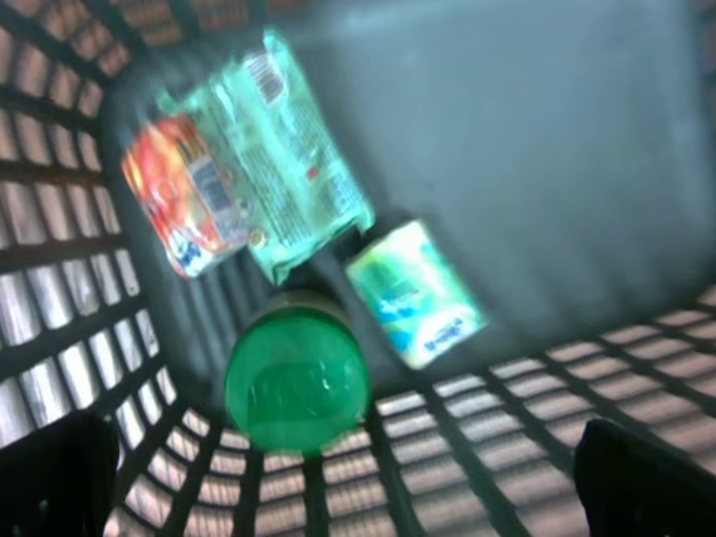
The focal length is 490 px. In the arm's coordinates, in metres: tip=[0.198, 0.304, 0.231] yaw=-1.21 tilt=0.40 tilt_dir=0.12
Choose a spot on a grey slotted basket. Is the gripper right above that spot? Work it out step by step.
Grey slotted basket: pixel (9, 334)
Going straight down, the gripper lands at: (313, 327)
Offset right in the image ≈ -0.112 m
Offset up in the image ≈ 0.004 m
Image right, in the arm's axes = (cos(yaw), sin(yaw)) = (cos(-1.21), sin(-1.21)) = (0.353, -0.936)
Image up, in the arm's axes = (-sin(yaw), cos(yaw)) = (0.936, 0.353)
Move = offset right · image right + offset up · image up = -0.112 · (0.353, -0.936) + 0.004 · (0.936, 0.353) = (-0.036, 0.106) m
New position = tip + move = (0.198, 0.304) + (-0.036, 0.106) = (0.162, 0.410) m
Length of the move = √((-0.036)² + 0.106²) = 0.112 m
Lined up (within 0.02 m)? 0.112 ≥ 0.02, so no
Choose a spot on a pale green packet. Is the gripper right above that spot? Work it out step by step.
Pale green packet: pixel (252, 109)
Going straight down, the gripper lands at: (313, 327)
Offset right in the image ≈ -0.031 m
Offset up in the image ≈ 0.109 m
Image right, in the arm's axes = (cos(yaw), sin(yaw)) = (cos(-1.21), sin(-1.21)) = (0.353, -0.936)
Image up, in the arm's axes = (-sin(yaw), cos(yaw)) = (0.936, 0.353)
Move = offset right · image right + offset up · image up = -0.031 · (0.353, -0.936) + 0.109 · (0.936, 0.353) = (0.091, 0.067) m
New position = tip + move = (0.198, 0.304) + (0.091, 0.067) = (0.289, 0.371) m
Length of the move = √(0.091² + 0.067²) = 0.113 m
Lined up (within 0.02 m)? 0.113 ≥ 0.02, so no
